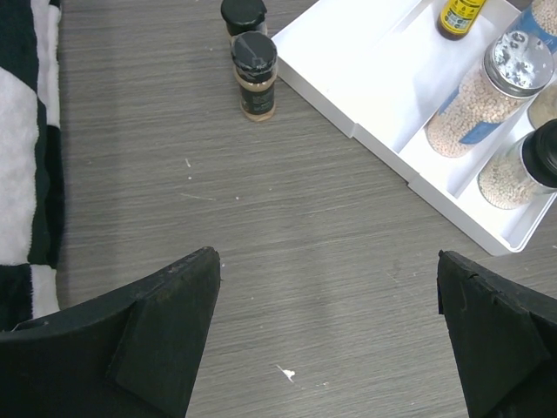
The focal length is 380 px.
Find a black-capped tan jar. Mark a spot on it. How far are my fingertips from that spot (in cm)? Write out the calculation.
Where the fingertips would meet: pixel (327, 256), depth ≈ 14.9 cm
Black-capped tan jar: pixel (253, 47), depth ≈ 33.2 cm
Forward = object depth − fingertip depth = 33.2 − 14.9 = 18.3 cm
Right of the fingertips ≈ -6.9 cm
Down from the fingertips ≈ -16.3 cm
Distance = √(forward² + right² + down²) = √(18.3² + (-6.9)² + (-16.3)²) = 25.5 cm
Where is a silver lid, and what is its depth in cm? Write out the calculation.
Pixel: (517, 58)
Edge pixels: (497, 38), (540, 89)
Size in pixels = √((540 − 497)² + (89 − 38)²) = 67 px
Physical size ≈ 5.5 cm
Distance from the camera = focal length × physical size ÷ size in pixels = 380 × 5.5 ÷ 67 = 31.2 cm
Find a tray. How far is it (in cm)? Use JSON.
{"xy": [376, 70], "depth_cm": 46.3}
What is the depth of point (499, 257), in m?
0.43
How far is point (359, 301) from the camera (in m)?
0.40
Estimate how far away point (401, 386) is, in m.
0.38
